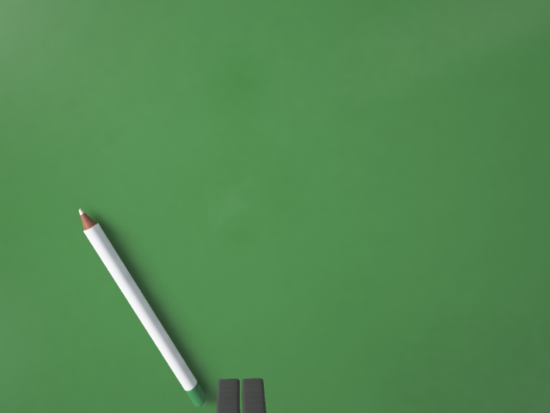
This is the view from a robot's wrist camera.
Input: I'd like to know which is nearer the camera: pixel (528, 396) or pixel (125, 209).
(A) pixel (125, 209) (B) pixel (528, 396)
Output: A
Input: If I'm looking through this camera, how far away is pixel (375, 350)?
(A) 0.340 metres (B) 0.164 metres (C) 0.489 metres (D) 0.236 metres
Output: D
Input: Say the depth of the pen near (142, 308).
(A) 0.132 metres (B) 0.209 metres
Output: B
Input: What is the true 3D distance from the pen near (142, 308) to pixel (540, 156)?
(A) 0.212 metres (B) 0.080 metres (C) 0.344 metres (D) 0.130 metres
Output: A
